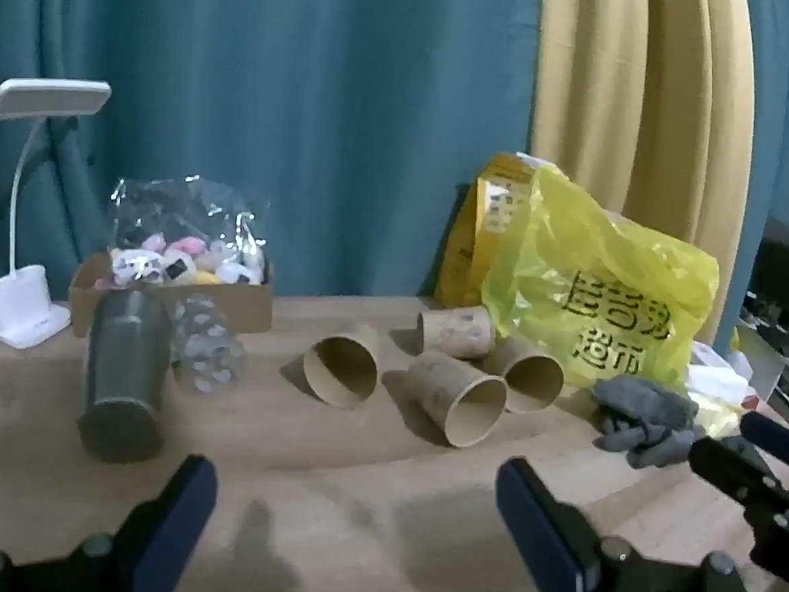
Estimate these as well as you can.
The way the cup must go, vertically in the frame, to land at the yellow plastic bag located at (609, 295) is up.
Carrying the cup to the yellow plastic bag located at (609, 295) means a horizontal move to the right in the frame.
